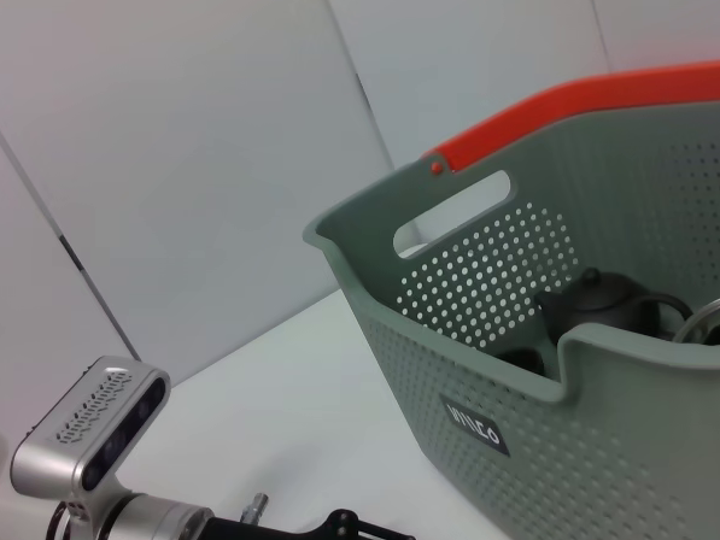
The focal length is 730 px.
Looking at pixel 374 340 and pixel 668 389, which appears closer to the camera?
pixel 668 389

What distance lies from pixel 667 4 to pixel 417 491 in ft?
1.244

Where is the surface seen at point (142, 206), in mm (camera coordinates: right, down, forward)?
(-245, -72, 830)

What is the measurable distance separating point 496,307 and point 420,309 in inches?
2.76

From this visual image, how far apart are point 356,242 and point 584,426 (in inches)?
10.48

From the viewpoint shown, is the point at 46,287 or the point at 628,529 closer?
the point at 628,529

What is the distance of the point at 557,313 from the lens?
569 millimetres

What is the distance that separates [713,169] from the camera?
0.490m

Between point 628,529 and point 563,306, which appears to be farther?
point 563,306

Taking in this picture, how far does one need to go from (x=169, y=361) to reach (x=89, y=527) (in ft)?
1.604

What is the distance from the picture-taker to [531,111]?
1.864ft

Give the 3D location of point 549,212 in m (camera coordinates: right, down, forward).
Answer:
(0.153, -0.046, 0.590)

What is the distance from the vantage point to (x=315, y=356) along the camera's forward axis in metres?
0.798

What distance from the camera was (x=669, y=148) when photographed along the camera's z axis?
51.2cm

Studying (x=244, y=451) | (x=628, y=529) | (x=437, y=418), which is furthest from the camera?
(x=244, y=451)

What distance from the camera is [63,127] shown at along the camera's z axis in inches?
30.75

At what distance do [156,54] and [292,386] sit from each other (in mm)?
387

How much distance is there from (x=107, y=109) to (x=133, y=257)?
0.543ft

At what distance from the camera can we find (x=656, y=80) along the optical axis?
0.495 metres

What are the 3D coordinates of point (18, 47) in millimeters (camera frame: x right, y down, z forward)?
(-345, -225, 749)

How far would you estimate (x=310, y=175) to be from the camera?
2.943 feet

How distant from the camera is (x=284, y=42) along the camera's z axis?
84.8cm

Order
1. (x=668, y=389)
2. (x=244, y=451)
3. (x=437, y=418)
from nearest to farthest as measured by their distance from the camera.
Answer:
(x=668, y=389)
(x=437, y=418)
(x=244, y=451)
